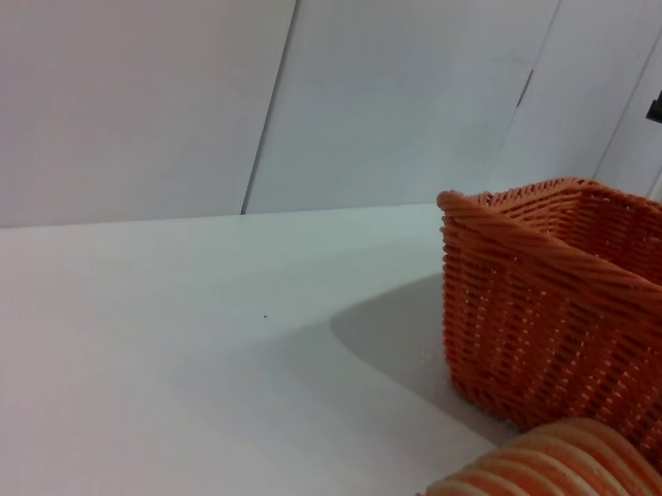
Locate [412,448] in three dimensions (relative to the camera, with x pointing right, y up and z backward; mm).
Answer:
(38, -86, -275)

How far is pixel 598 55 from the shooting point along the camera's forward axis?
2.567 ft

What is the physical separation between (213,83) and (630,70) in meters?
0.703

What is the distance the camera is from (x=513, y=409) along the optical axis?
305 millimetres

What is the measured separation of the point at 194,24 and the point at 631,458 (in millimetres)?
315

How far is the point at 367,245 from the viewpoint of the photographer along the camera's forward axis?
508 mm

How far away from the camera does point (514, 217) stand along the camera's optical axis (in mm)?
412

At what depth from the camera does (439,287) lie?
467 millimetres

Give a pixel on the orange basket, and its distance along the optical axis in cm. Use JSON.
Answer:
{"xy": [549, 299], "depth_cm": 27.2}

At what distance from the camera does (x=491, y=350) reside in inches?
11.90

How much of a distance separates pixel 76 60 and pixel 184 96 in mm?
72

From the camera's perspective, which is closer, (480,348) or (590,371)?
(590,371)

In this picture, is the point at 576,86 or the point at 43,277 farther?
the point at 576,86

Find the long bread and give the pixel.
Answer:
(564,465)

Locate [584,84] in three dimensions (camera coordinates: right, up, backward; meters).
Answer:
(0.326, 0.209, -0.796)

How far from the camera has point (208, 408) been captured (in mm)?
259

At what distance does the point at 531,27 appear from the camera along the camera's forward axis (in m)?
0.636

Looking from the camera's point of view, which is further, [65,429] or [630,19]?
[630,19]

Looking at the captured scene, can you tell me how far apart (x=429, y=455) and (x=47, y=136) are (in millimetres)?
256
